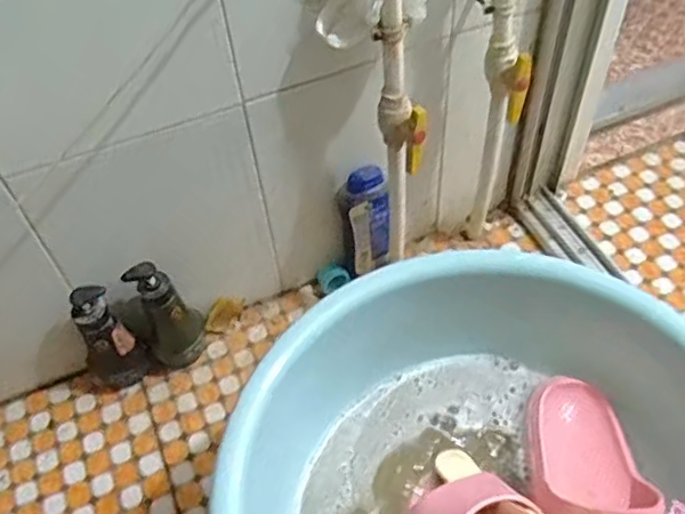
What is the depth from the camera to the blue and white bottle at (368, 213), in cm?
90.8
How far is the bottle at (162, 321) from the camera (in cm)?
87.7
